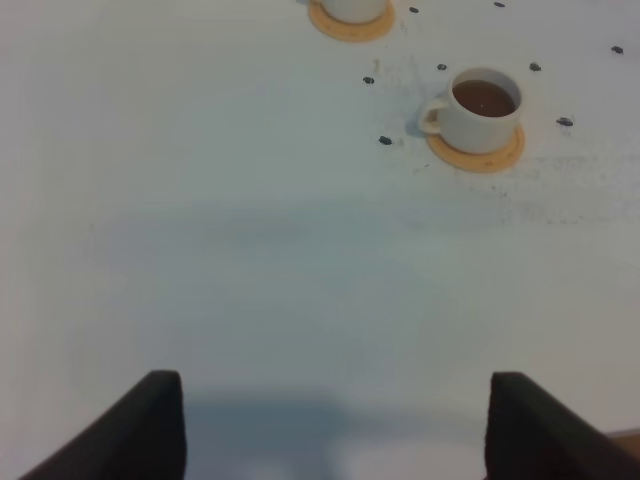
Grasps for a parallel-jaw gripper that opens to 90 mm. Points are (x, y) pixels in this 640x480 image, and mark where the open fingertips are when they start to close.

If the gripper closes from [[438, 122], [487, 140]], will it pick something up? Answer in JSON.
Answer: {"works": false, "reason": "too_narrow"}

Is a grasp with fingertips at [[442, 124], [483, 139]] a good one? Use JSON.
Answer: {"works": false, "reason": "too_narrow"}

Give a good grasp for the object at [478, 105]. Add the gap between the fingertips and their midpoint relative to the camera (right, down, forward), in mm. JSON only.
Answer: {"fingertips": [[415, 109], [524, 135]], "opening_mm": 77, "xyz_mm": [106, -80, 430]}

